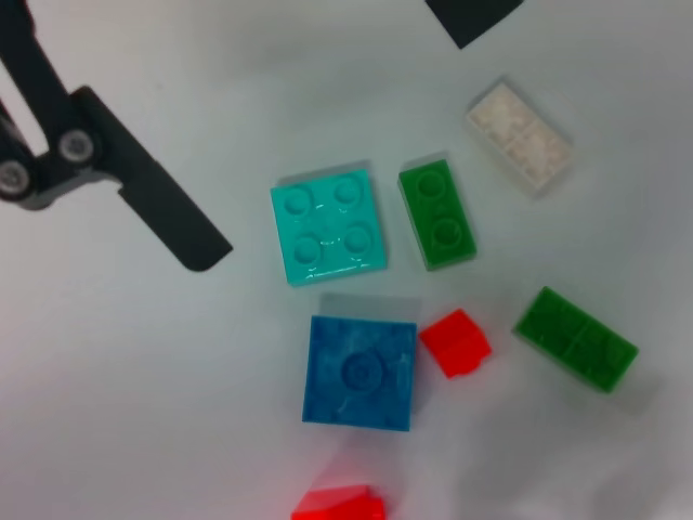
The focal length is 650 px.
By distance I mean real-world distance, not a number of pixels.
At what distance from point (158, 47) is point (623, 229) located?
6.43 inches

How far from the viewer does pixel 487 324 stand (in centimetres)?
20.4

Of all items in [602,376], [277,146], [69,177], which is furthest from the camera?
[277,146]

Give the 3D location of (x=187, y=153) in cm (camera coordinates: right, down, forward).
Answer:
(-5.5, -3.6, 21.8)

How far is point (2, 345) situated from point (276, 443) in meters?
0.09

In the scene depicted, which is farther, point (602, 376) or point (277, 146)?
point (277, 146)

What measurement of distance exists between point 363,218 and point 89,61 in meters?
0.11

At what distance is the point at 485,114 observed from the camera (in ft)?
0.69

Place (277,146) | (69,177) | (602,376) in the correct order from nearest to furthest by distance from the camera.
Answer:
(69,177) → (602,376) → (277,146)

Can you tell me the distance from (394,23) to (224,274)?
10.1 centimetres

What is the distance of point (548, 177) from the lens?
203mm

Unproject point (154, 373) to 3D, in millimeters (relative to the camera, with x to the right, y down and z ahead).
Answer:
(-62, 35, 207)

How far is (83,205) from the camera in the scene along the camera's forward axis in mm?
217

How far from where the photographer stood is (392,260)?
208mm

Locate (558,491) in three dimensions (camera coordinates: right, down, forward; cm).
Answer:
(6.0, 6.7, 19.5)

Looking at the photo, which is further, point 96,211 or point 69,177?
point 96,211

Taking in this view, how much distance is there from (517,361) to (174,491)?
0.366ft

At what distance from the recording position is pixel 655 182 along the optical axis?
20.7 cm

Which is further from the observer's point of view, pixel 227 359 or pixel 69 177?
pixel 227 359

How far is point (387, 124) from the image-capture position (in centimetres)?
21.5

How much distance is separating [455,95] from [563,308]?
0.08 m

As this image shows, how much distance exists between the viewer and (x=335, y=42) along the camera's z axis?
0.22 meters

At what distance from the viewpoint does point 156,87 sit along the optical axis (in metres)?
0.22
